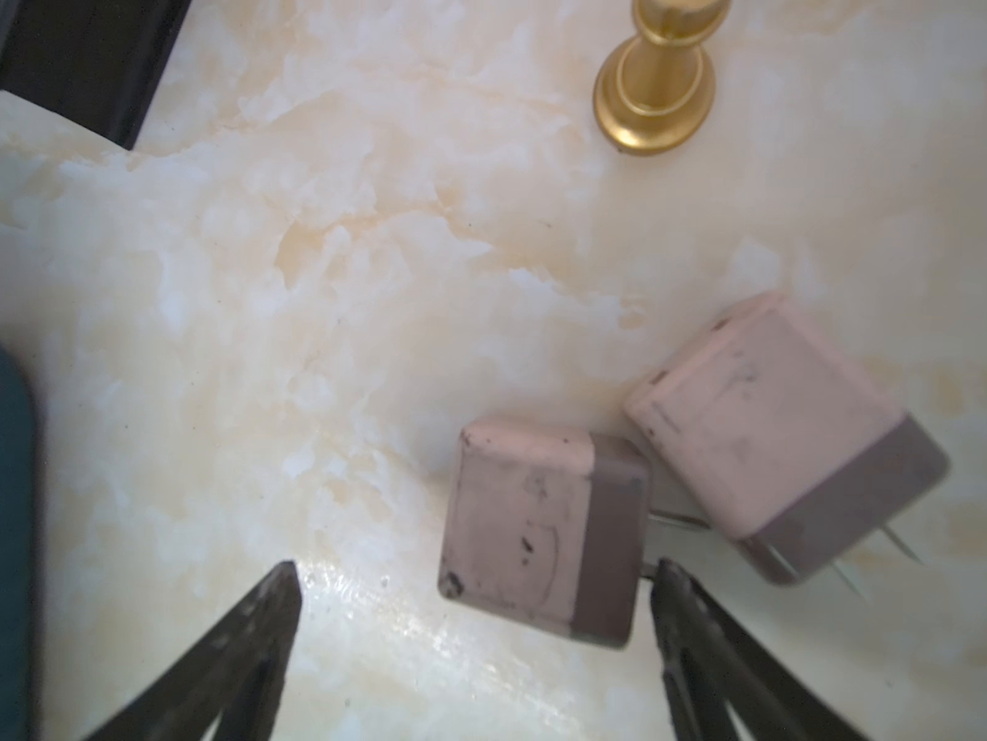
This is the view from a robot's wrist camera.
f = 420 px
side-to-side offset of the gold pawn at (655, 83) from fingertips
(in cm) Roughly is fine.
4 cm right

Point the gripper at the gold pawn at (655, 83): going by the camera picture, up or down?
up

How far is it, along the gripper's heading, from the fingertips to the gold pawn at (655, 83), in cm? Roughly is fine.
5 cm

